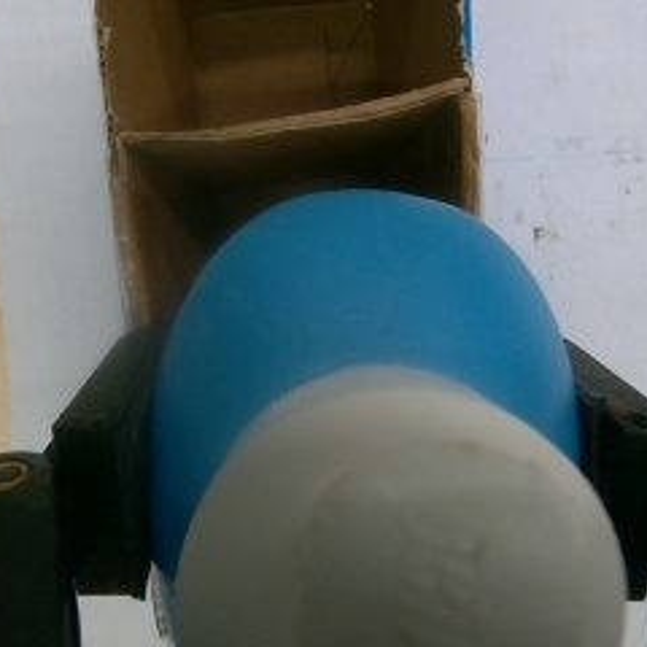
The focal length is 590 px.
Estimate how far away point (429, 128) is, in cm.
18.4
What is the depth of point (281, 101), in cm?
31.2
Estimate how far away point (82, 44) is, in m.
0.324
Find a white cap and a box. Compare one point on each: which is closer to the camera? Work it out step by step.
White cap: at (400, 527), depth ≈ 5.2 cm
Box: at (281, 101), depth ≈ 31.2 cm
Comparison: 5.2 < 31.2
Answer: white cap
